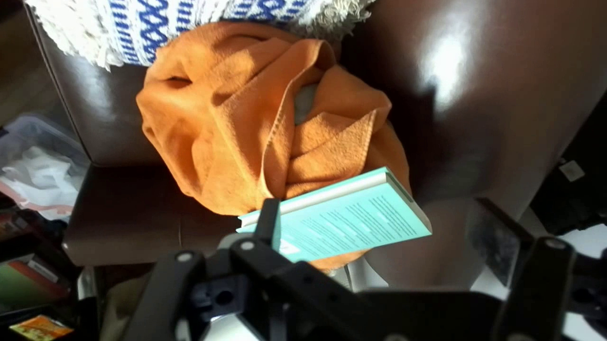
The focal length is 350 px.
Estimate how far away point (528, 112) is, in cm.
44.5
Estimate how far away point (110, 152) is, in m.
0.85
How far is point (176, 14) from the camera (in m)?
0.48
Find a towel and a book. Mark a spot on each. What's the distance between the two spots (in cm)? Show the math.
Towel: at (228, 75), depth ≈ 49.4 cm
Book: at (359, 214), depth ≈ 45.4 cm
Difference across the image ≈ 26.4 cm
Depth difference = 49.4 - 45.4 = 4.0 cm
Total distance = √(difference across the image² + depth difference²) = √(26.4² + 4.0²) = 26.7 cm
